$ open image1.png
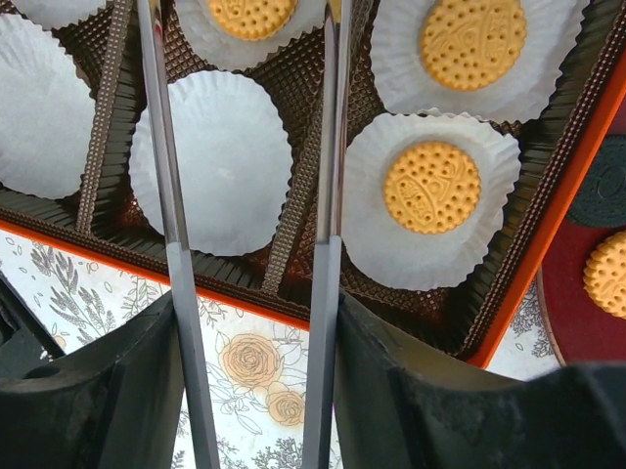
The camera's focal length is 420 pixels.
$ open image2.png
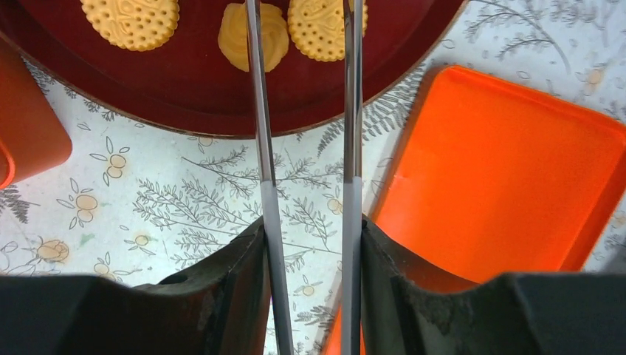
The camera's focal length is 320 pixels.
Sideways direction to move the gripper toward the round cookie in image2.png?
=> Left
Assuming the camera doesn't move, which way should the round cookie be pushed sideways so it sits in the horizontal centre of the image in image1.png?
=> Left
